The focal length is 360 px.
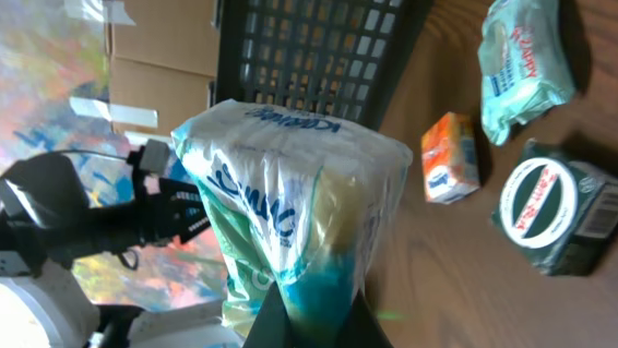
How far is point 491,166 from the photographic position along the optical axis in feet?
0.982

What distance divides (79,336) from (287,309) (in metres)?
0.579

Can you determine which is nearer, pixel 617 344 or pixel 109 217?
pixel 617 344

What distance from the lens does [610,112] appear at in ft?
0.672

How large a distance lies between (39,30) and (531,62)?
3.430ft

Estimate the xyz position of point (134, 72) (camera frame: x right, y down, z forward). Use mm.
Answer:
(-445, -259, 897)

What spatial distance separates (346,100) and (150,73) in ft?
1.939

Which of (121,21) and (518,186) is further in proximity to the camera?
(121,21)

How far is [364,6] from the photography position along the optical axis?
18.48 inches

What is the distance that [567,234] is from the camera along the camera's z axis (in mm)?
193

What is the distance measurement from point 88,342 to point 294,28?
1.811ft

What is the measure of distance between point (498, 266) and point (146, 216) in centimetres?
35.5

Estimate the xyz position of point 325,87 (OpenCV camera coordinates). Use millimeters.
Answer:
(26, -131, 541)

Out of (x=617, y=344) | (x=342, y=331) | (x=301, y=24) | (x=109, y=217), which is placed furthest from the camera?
(x=301, y=24)

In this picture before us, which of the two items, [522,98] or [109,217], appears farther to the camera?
[109,217]

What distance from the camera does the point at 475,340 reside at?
28.2 centimetres

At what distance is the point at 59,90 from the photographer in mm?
922

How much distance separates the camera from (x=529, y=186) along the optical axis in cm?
22.4

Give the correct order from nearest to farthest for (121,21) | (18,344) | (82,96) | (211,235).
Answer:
(121,21) < (82,96) < (211,235) < (18,344)

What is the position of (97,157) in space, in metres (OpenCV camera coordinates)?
(-0.622, -0.048, 1.030)

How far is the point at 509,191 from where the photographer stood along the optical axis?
9.43 inches

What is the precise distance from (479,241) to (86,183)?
3.662ft

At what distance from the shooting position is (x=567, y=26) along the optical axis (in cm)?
24.7
